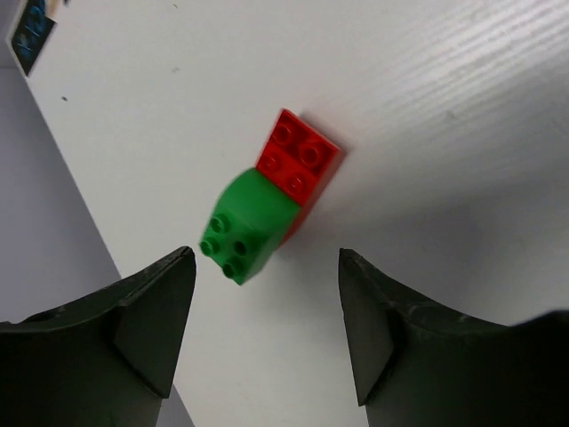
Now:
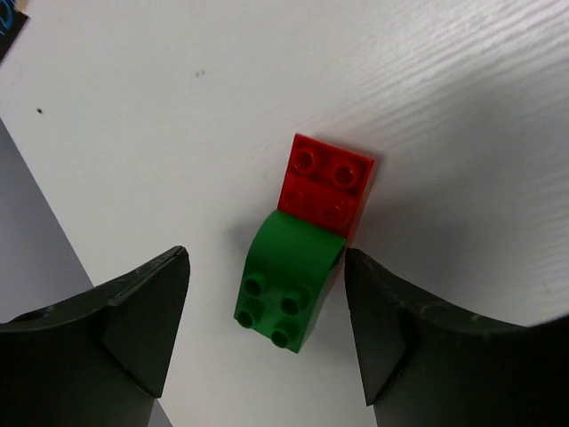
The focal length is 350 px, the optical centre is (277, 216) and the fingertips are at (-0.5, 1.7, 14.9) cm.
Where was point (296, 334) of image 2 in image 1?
[241, 270]
